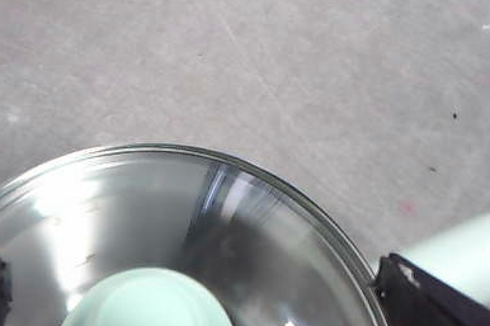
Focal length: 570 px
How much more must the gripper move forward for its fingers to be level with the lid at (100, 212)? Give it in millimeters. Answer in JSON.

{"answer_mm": 73}

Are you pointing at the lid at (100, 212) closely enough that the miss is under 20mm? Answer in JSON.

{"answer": false}

